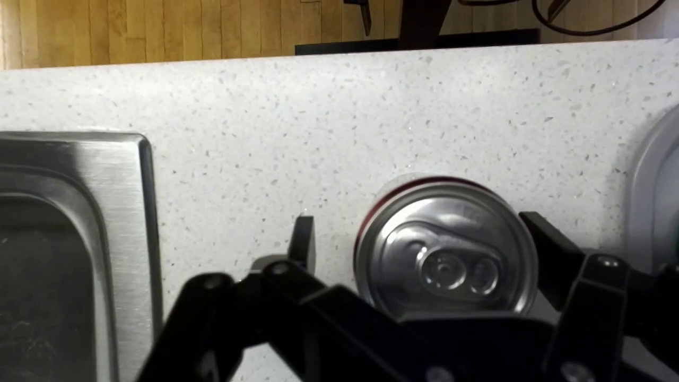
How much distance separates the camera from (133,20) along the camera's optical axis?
3.825 feet

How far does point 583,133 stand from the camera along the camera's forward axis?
0.205 metres

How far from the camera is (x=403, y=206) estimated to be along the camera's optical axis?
0.120 m

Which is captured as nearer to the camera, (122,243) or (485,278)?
(485,278)

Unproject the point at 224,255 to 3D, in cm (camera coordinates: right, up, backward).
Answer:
(-7.1, -3.9, -23.3)

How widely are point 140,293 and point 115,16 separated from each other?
123.9cm

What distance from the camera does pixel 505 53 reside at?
0.680ft

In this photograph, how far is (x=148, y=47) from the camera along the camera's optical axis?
1.165 meters

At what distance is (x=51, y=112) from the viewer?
0.794 feet

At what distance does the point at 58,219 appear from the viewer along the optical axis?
258mm

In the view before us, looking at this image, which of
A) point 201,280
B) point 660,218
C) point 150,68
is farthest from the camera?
point 150,68

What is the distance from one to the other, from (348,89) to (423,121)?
0.045 metres

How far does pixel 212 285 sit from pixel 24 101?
229mm

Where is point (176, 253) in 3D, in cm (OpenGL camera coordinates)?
(-10.1, -3.8, -23.7)

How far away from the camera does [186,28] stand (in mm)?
1143

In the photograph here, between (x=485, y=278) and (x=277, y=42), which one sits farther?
(x=277, y=42)

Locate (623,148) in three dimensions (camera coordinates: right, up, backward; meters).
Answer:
(0.147, 0.022, -0.204)

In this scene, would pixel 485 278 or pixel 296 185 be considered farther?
pixel 296 185

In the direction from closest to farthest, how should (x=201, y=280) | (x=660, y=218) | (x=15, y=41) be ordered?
(x=201, y=280) → (x=660, y=218) → (x=15, y=41)

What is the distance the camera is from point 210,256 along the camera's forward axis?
0.769 feet

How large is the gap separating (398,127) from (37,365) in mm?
292

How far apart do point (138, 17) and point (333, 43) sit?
0.624 metres

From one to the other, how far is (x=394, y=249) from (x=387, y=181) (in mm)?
102
